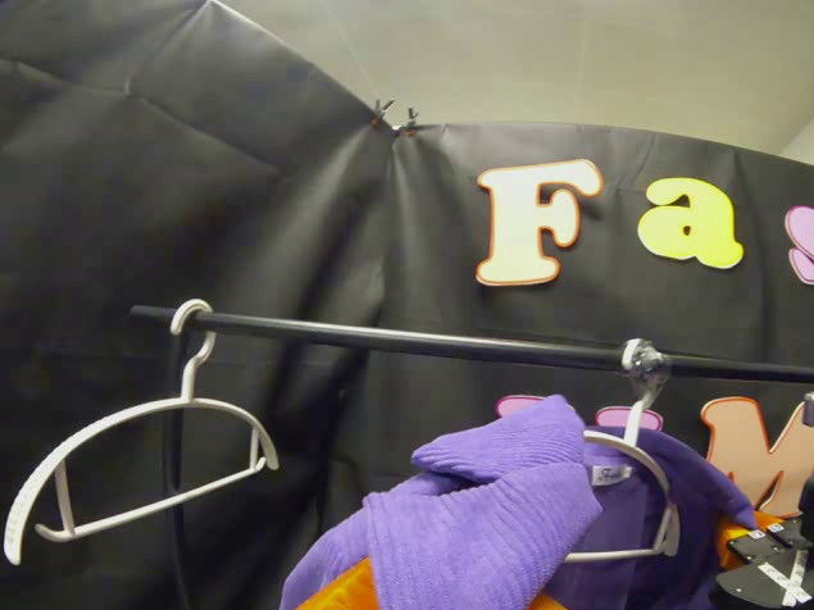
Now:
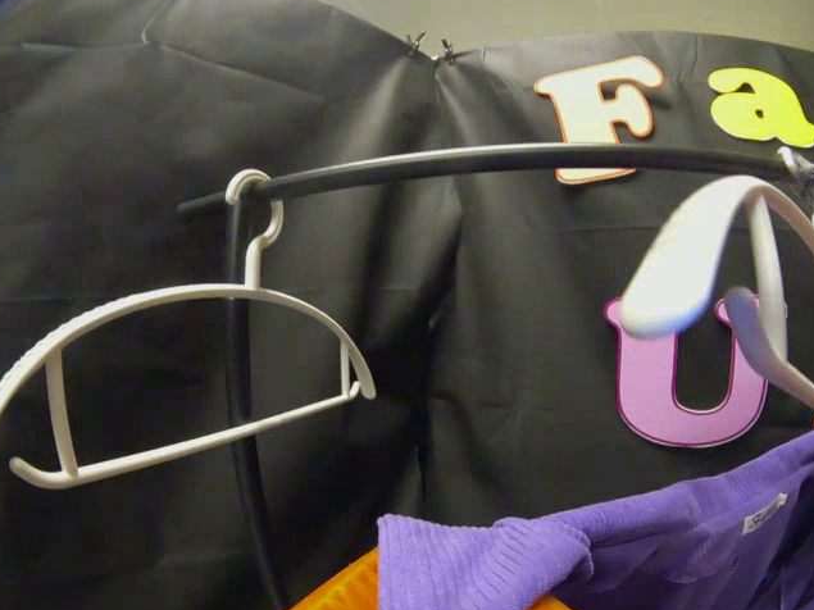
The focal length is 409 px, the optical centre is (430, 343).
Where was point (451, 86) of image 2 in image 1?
[405, 160]
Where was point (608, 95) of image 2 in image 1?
[544, 198]
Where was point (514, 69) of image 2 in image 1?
[466, 155]
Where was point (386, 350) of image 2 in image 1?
[297, 414]
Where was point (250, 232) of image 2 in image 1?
[188, 352]
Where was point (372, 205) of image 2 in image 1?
[302, 284]
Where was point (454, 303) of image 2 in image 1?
[364, 380]
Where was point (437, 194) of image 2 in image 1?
[364, 277]
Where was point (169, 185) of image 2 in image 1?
[128, 251]
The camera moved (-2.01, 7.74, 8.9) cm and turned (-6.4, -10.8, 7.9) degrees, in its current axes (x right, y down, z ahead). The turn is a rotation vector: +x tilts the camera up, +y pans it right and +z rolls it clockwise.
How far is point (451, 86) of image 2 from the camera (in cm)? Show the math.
Match in image 1: (405, 160)
Lens distortion: too large to triangulate
Estimated depth ≈ 83.6 cm
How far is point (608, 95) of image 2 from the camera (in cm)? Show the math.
Match in image 1: (544, 198)
Lens distortion: too large to triangulate
Estimated depth ≈ 61.6 cm
